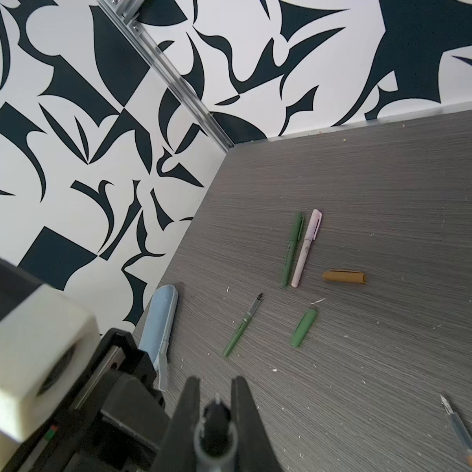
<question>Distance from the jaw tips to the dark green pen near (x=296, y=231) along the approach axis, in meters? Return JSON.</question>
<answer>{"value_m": 0.372}</answer>
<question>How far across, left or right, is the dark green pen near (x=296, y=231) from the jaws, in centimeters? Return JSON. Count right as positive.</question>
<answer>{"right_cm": 15.3}</answer>
